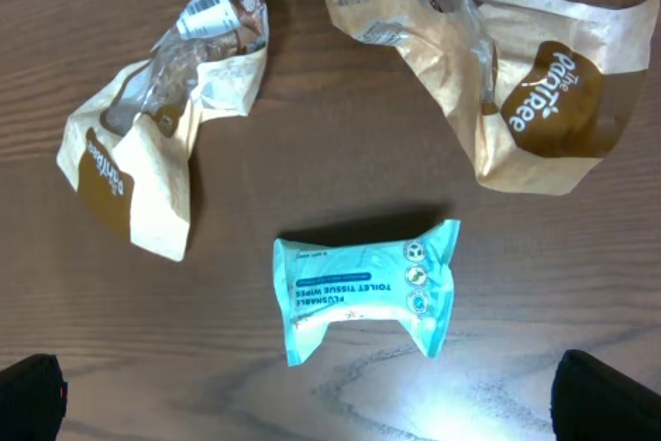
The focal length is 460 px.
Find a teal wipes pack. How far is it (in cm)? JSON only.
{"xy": [368, 282], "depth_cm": 27.7}
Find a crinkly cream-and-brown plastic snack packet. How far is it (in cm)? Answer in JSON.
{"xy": [527, 59], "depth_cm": 26.0}
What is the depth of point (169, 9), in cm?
36.0
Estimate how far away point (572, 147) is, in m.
0.25
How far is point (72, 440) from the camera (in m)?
0.40
